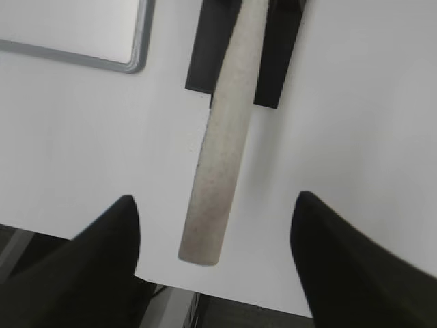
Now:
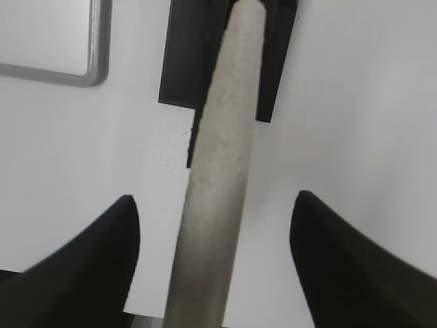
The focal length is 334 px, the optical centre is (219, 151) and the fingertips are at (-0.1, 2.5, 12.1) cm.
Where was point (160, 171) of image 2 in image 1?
[181, 150]
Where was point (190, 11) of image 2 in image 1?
[215, 12]
